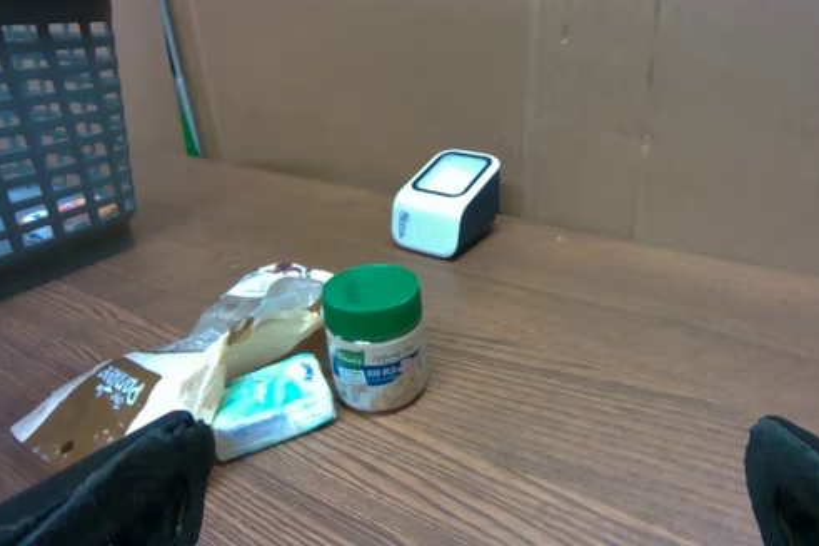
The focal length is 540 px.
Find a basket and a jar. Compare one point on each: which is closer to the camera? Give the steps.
Basket: pixel (47, 184), depth ≈ 52.6 cm
Jar: pixel (372, 304), depth ≈ 34.5 cm
Depths: 34.5 < 52.6
Answer: jar
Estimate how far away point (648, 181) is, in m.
0.61
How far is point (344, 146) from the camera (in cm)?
82.7
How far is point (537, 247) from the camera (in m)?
0.62
